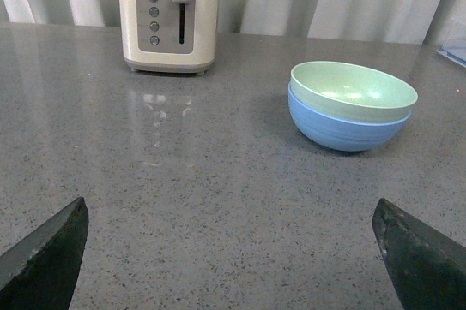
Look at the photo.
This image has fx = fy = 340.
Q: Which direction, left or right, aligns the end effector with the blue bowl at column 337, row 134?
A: right
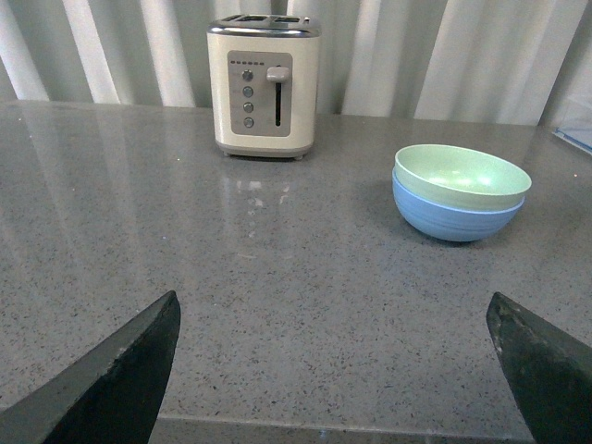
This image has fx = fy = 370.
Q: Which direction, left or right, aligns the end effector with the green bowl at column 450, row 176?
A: right
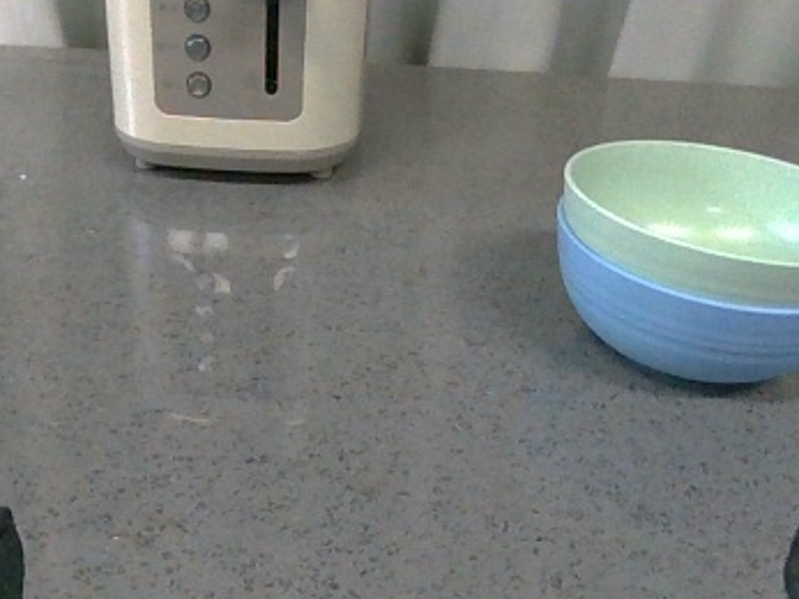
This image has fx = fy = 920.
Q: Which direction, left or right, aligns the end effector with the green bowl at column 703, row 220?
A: right
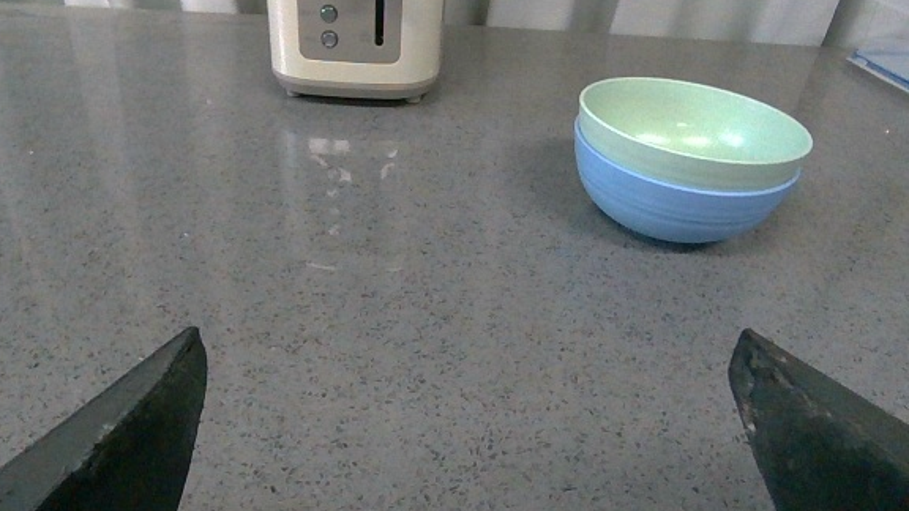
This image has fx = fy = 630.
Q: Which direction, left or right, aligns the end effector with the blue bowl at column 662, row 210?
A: right
